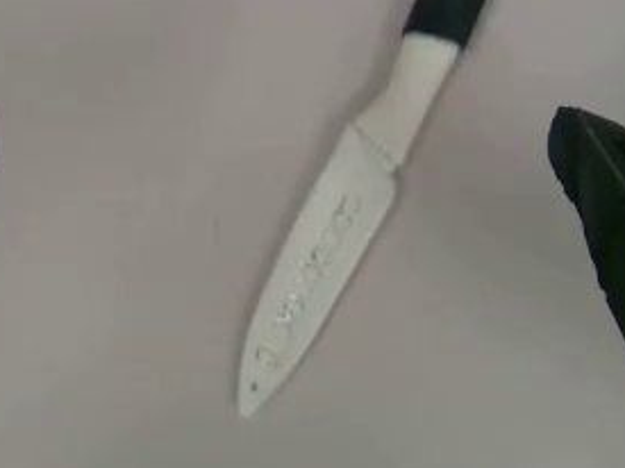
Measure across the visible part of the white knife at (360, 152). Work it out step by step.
True size ≈ 2.3 cm
Edges: (339, 141), (393, 170)
Apparent size = √((393 - 339)² + (170 - 141)²) = 61 px
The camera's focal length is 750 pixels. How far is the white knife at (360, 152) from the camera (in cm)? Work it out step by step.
Depth = focal length · true size / apparent size = 750 · 2.3 / 61 = 28.3 cm
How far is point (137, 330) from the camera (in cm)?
28.8
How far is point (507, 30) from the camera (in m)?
0.27
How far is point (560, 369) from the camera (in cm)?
26.0
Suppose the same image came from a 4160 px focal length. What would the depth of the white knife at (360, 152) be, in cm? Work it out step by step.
Depth = focal length · true size / apparent size = 4160 · 2.3 / 61 = 156.9 cm
